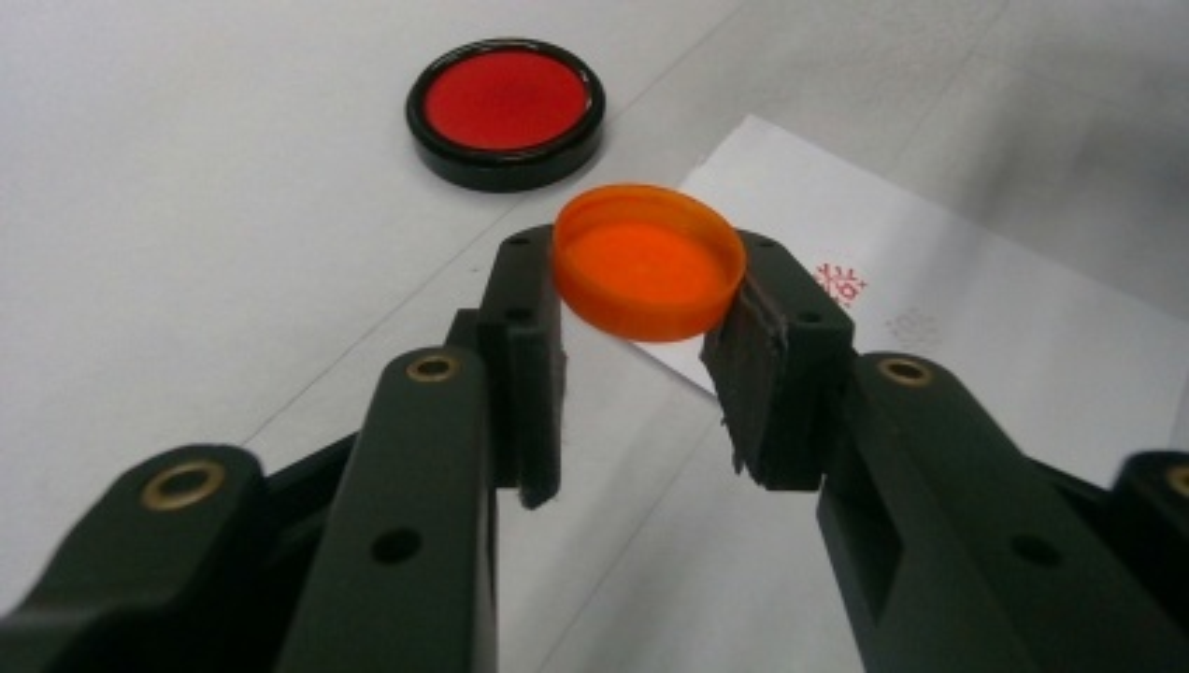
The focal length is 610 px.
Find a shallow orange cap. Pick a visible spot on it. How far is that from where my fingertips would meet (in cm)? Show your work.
Where the fingertips would meet: at (621, 310), depth ~ 10.8 cm
Shallow orange cap: at (649, 259), depth ~ 8.0 cm
Forward = object depth - fingertip depth = 8.0 - 10.8 = -2.8 cm
Right of the fingertips ~ 0.2 cm
Down from the fingertips ~ -0.5 cm
Straight-line distance = sqrt(forward**2 + right**2 + down**2) = sqrt((-2.8)**2 + 0.2**2 + (-0.5)**2) = 2.9 cm
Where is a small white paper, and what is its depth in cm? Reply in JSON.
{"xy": [1064, 351], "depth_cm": 17.3}
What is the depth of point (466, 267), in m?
0.186
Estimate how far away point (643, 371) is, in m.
0.167
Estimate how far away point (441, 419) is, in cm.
6.1
